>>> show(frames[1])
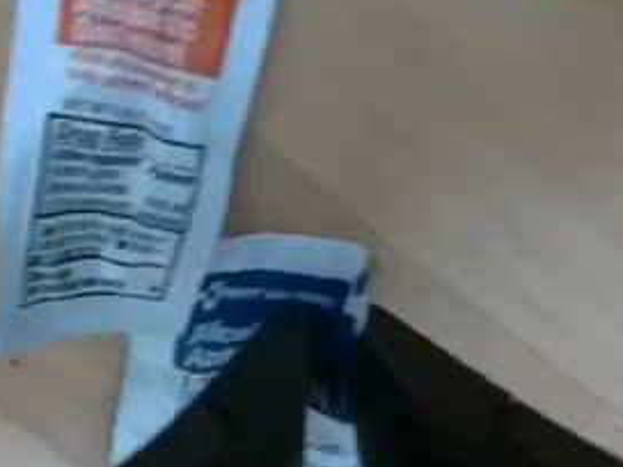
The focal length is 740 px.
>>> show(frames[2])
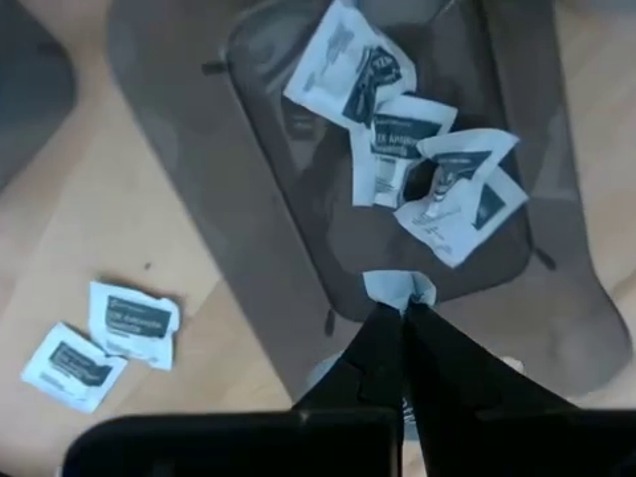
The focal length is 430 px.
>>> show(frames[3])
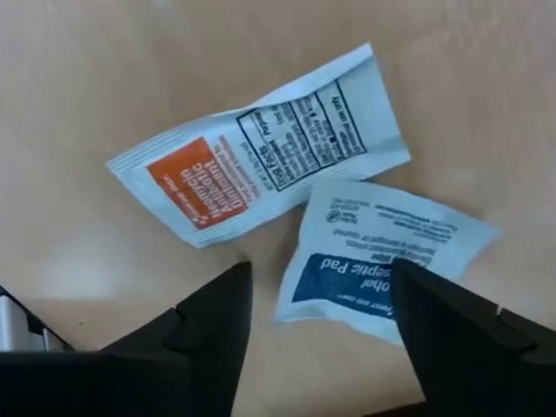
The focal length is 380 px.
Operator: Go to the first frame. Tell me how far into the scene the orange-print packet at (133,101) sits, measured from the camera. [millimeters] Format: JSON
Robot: {"value_mm": 83}
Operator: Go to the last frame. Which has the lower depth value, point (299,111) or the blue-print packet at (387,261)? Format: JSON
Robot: {"value": "point (299,111)"}
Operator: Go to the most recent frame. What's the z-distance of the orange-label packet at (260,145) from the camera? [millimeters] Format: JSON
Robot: {"value_mm": 79}
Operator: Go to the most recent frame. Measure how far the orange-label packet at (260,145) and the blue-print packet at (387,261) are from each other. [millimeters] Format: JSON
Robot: {"value_mm": 47}
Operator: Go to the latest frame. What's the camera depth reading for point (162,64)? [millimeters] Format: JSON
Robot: {"value_mm": 73}
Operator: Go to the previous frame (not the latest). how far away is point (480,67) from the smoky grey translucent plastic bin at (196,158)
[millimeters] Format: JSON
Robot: {"value_mm": 145}
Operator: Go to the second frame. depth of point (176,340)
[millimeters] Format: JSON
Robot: {"value_mm": 274}
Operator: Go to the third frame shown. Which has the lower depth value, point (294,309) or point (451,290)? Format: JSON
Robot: {"value": "point (451,290)"}
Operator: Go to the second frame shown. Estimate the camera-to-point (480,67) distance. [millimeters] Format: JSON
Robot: {"value_mm": 193}
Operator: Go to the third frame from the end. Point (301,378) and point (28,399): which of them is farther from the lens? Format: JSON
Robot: {"value": "point (28,399)"}
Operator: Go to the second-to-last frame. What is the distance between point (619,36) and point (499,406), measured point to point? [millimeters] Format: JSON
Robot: {"value_mm": 204}
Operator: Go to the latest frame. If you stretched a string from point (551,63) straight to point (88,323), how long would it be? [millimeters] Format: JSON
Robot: {"value_mm": 134}
